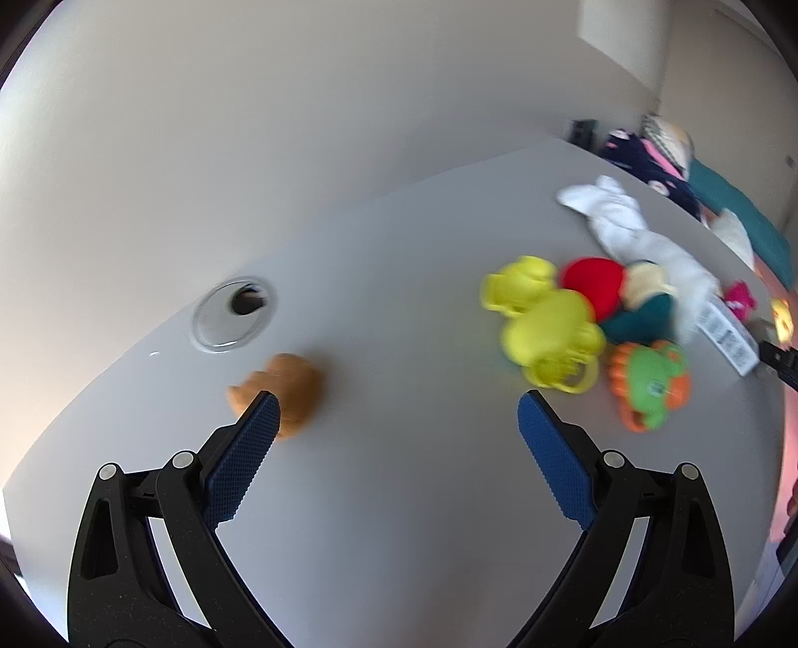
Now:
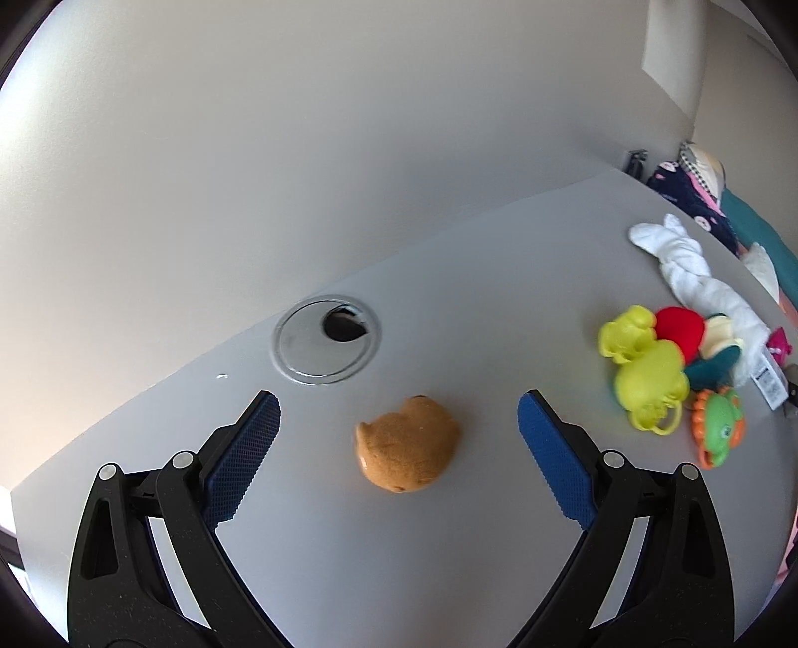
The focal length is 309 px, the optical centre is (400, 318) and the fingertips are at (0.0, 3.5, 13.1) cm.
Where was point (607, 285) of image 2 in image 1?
[524, 247]
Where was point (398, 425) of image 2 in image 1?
[261, 381]
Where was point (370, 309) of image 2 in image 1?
[272, 286]
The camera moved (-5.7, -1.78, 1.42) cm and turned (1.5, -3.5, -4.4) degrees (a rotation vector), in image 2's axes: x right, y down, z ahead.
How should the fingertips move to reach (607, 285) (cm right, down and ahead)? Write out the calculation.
Same point in image 1: (524, 247)
Lens distortion: too large to triangulate
Depth by eye ≈ 21.0 cm
Right of the camera ≈ 16.9 cm
Down from the camera ≈ -2.7 cm
From the fingertips = (right, down, depth) − fingertips = (16.9, -2.7, 21.0) − (0.0, 3.5, 13.1) = (16.9, -6.2, 7.9) cm
Is that point where the fingertips would close? no
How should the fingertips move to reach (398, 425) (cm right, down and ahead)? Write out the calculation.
Same point in image 1: (261, 381)
Lens distortion: too large to triangulate
Depth by eye ≈ 11.7 cm
Right of the camera ≈ -0.1 cm
Down from the camera ≈ 4.3 cm
From the fingertips = (right, down, depth) − fingertips = (-0.1, 4.3, 11.7) − (0.0, 3.5, 13.1) = (-0.1, 0.8, -1.4) cm
Is that point where the fingertips would close? yes
